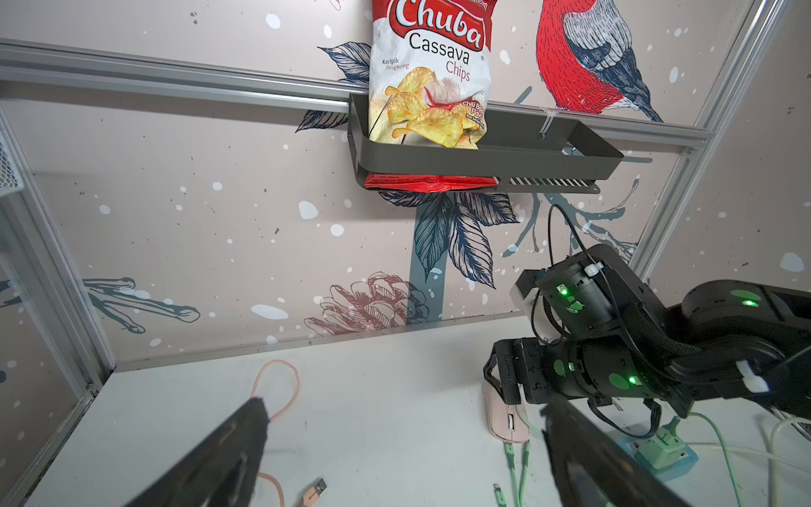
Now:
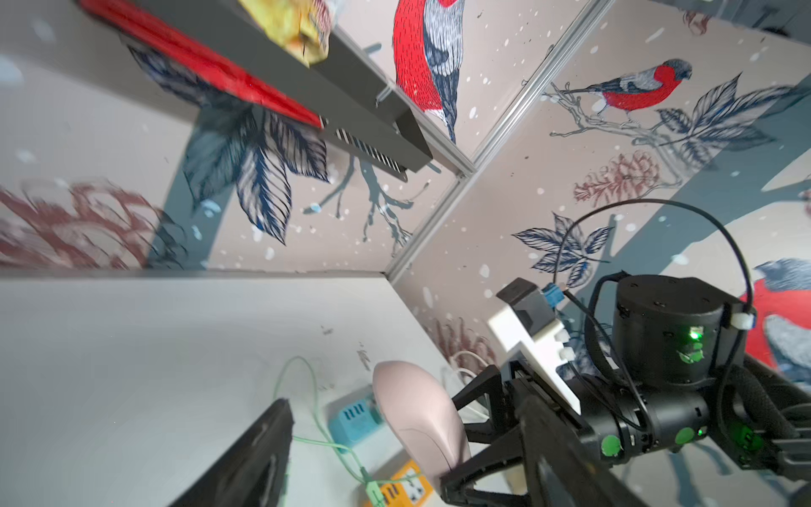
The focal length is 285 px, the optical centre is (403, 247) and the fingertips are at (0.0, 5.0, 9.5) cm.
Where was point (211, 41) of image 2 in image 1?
[416, 170]
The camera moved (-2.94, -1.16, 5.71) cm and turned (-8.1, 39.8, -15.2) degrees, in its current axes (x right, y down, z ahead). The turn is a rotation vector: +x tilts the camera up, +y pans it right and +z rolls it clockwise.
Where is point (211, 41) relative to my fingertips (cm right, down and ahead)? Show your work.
In image 1: (416, 170)
Lens distortion: small, but non-square pixels can throw off triangulation
Depth ≈ 20.8 cm
Right of the camera ≈ -14.1 cm
Down from the camera ≈ -14.1 cm
From the fingertips = (right, down, depth) - fingertips = (-14.1, -14.1, 20.8) - (0.0, 5.0, 9.5) = (-14.1, -19.1, 11.3) cm
Is that point where the fingertips would close? no
